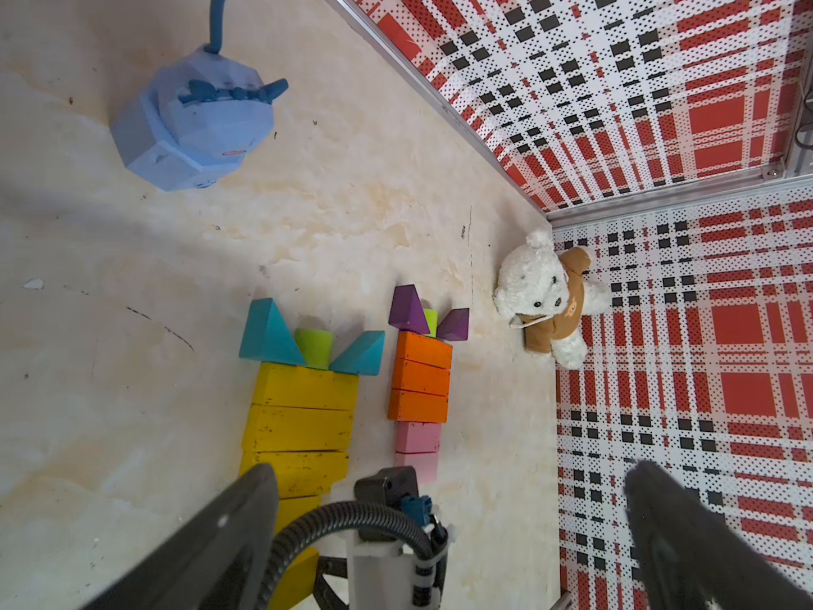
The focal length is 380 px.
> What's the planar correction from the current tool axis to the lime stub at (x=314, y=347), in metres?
left 0.116 metres and down 0.114 metres
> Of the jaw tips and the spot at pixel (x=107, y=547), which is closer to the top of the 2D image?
the jaw tips
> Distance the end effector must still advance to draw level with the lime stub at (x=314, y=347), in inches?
7.8 inches
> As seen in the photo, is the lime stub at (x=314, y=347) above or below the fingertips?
above
